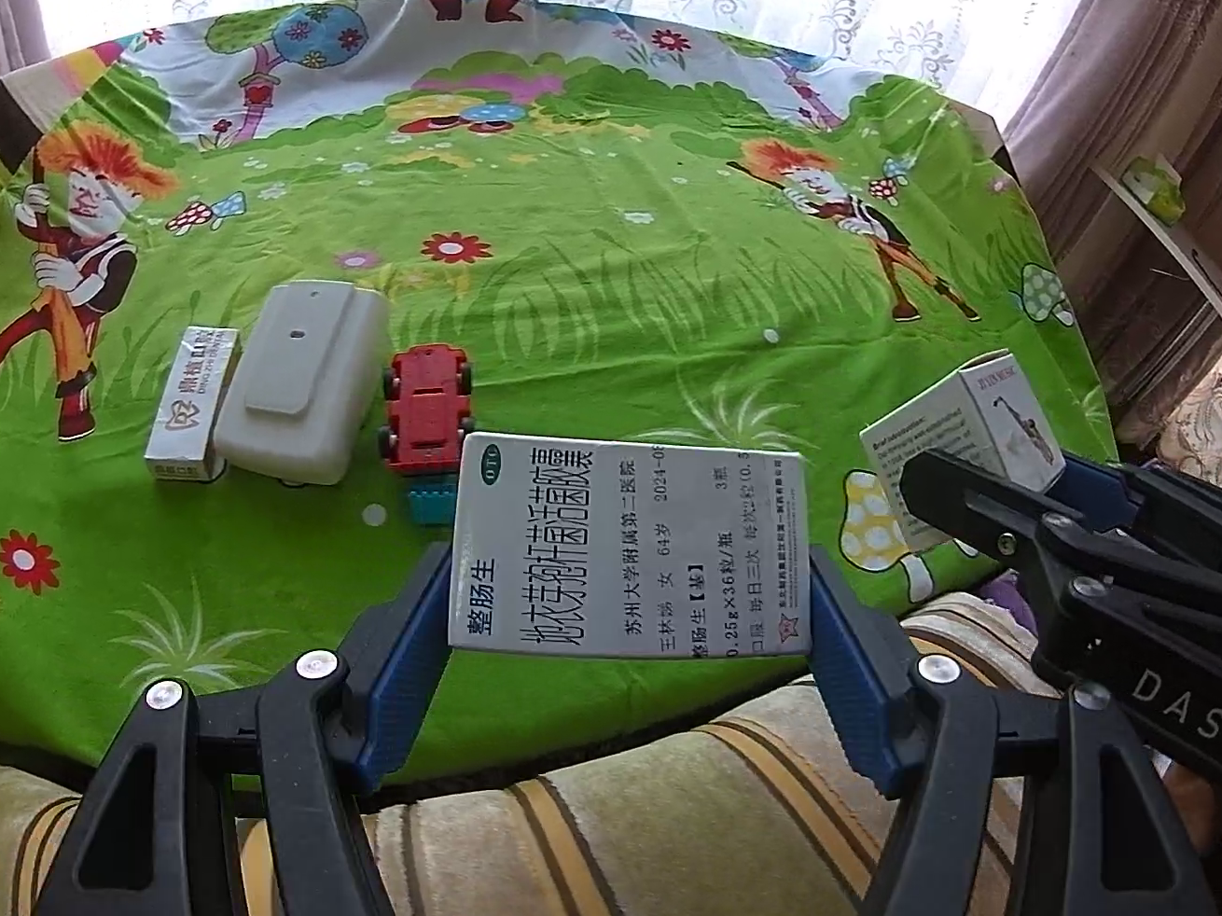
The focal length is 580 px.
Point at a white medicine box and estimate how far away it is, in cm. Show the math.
Pixel: (625, 546)
Endpoints: (628, 658), (642, 443)
Apparent size = √((642 − 628)² + (658 − 443)²) = 215 px
Physical size ≈ 3.9 cm
Depth = focal length × physical size ÷ apparent size = 580 × 3.9 ÷ 215 = 10.5 cm
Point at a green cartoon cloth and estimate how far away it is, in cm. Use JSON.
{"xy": [636, 238], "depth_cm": 36.0}
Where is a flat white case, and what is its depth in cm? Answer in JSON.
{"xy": [299, 382], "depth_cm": 20.0}
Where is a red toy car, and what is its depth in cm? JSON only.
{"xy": [427, 408], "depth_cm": 21.3}
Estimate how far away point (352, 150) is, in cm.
37.1
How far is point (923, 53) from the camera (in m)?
0.732
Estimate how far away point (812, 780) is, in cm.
13.1
